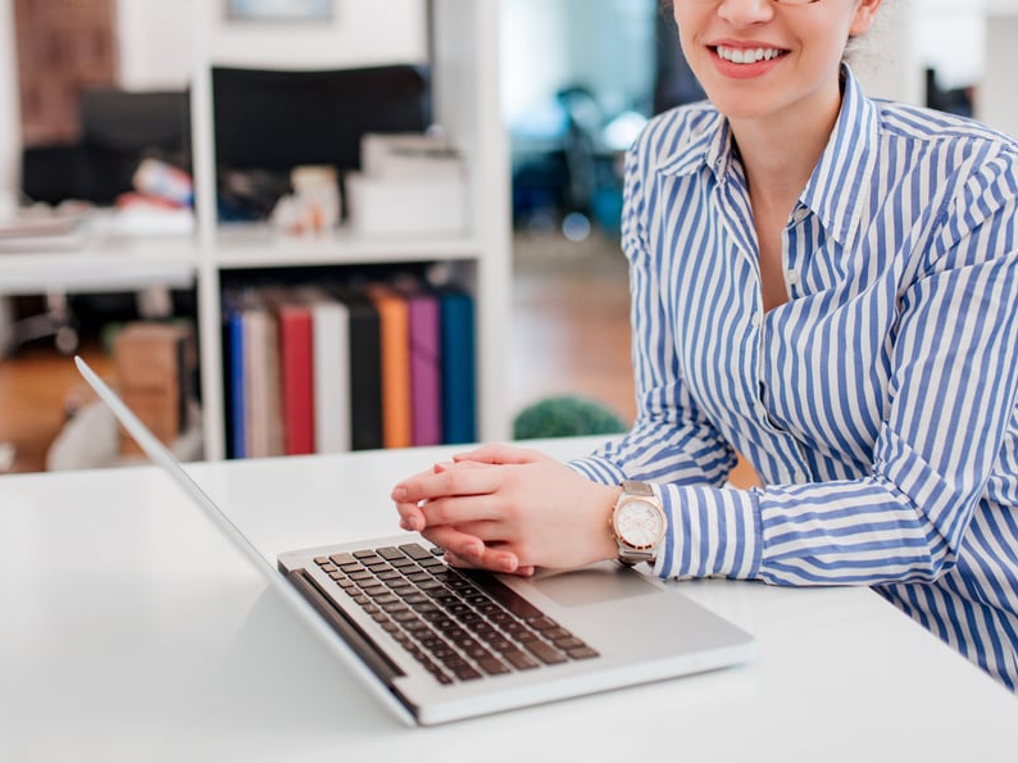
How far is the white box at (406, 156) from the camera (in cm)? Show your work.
Edge pixels: (360, 156), (462, 156)
Physical size: about 19.4 cm
Apparent size = 462 - 360 = 102 px
Focal length: about 1320 px
Depth = focal length * physical size / apparent size = 1320 * 19.4 / 102 = 251.1 cm
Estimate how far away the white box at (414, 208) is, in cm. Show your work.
Edge pixels: (347, 204), (467, 210)
Physical size: about 22.4 cm
Apparent size = sqrt((467 - 347)^2 + (210 - 204)^2) = 120 px
Depth = focal length * physical size / apparent size = 1320 * 22.4 / 120 = 246.4 cm
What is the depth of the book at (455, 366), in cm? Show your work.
Edge pixels: (456, 288), (459, 444)
Physical size: about 28.6 cm
Apparent size = sqrt((459 - 456)^2 + (444 - 288)^2) = 156 px
Depth = focal length * physical size / apparent size = 1320 * 28.6 / 156 = 242.0 cm
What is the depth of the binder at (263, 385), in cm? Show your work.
Edge pixels: (258, 297), (265, 457)
Physical size: about 28.7 cm
Apparent size = sqrt((265 - 258)^2 + (457 - 297)^2) = 160 px
Depth = focal length * physical size / apparent size = 1320 * 28.7 / 160 = 236.8 cm
